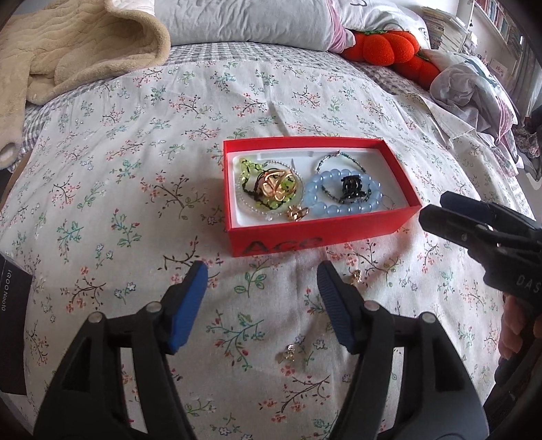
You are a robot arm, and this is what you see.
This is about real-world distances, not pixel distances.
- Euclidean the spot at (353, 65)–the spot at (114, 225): 84.4 cm.
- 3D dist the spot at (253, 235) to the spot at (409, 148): 33.1 cm.
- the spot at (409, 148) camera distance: 30.3 cm.
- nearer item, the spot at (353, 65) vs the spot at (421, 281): The spot at (421, 281).
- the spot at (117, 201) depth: 18.8 cm.
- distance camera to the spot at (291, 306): 16.7 cm.
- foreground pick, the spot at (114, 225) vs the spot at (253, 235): The spot at (253, 235).
